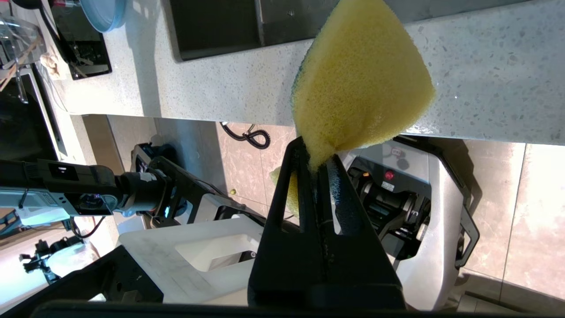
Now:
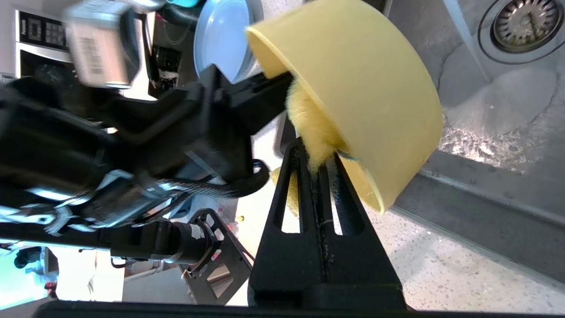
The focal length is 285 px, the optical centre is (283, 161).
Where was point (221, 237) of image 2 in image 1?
[174, 176]
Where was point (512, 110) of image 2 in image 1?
out of view
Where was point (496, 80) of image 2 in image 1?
out of view
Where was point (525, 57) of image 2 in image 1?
out of view
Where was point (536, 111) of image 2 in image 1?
out of view
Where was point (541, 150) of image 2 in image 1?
out of view
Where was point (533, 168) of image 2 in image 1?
out of view
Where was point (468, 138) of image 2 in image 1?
out of view
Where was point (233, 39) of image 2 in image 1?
out of view
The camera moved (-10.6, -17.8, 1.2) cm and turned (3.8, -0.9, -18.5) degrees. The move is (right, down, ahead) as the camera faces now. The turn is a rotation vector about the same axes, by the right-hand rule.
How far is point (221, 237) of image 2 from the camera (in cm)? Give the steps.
Match in image 1: (174, 176)
Lens distortion: small
Without the rotation = (174, 176) rotated by (-3.8, 0.9, 18.5) degrees = (177, 160)
Parallax in y = 160 - 237 = -77 px
Pixels from centre = 160 - 161 = -1 px
Depth = (focal length * move down - pixels from centre * move ahead) / parallax = (285 * (-17.8) - (-1) * 1.2) / (-77) = (-5073 - (-1.2)) / (-77) = -5071.8 / (-77) = 65.9 cm
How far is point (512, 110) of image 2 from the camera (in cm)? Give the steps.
Match in image 1: out of view, so can't triangulate
Depth ≈ 42.0 cm
